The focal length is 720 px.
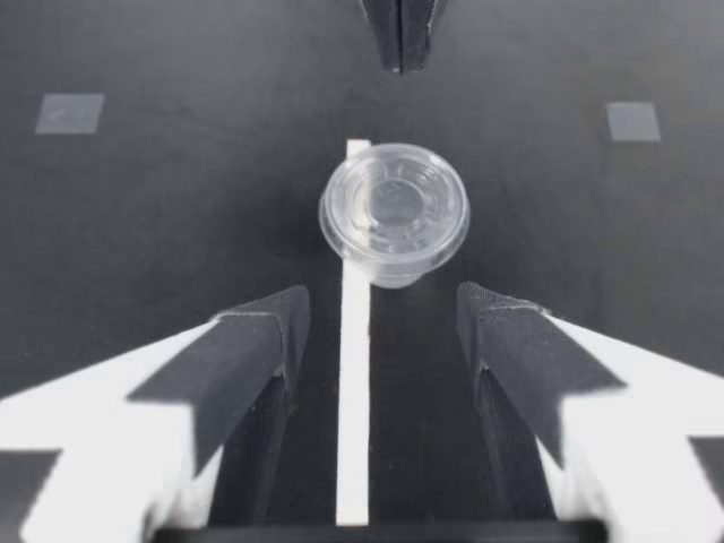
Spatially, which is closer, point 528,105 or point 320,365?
point 320,365

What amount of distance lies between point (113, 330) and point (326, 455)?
8.2 cm

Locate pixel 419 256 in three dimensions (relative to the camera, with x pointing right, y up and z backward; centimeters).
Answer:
(1.0, 0.3, -21.0)

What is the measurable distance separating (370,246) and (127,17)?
17.1 centimetres

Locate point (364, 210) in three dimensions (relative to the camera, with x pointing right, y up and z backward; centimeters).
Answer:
(-0.6, 1.7, -21.3)

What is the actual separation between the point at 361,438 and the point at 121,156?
0.140 metres

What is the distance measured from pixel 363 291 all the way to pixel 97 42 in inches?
6.24

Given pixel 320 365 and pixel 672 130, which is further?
pixel 672 130

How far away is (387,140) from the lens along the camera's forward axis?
27.6cm

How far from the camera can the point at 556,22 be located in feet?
1.005

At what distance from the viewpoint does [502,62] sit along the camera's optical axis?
29.5cm

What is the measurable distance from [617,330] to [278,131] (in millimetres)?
143

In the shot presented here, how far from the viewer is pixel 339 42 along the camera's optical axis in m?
0.299

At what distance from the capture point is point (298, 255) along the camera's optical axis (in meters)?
0.252

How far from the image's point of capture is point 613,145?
277 millimetres

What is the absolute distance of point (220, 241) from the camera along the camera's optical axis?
0.254 metres

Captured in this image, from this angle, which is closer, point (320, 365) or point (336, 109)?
point (320, 365)

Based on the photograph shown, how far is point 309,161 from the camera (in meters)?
0.271

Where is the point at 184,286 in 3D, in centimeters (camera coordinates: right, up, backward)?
(-6.8, -0.7, -24.6)

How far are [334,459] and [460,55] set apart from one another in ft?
0.562

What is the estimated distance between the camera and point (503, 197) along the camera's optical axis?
26.5 cm
